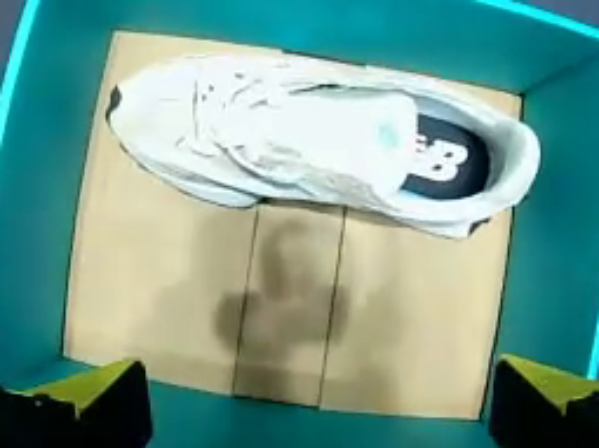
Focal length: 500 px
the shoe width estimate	89 mm
